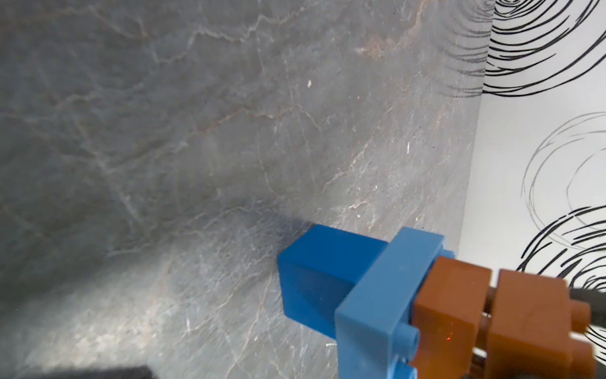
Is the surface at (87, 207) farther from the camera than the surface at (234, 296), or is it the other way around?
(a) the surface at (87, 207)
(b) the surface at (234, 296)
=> b
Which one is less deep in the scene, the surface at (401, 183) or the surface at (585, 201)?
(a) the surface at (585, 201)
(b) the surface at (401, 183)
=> b
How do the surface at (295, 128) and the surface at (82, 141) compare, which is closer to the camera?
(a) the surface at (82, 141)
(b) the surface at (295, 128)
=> a
